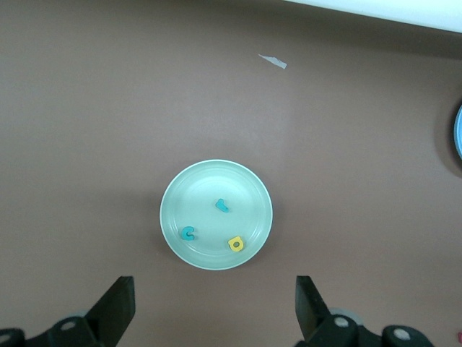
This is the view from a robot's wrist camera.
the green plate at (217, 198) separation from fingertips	35.0 cm
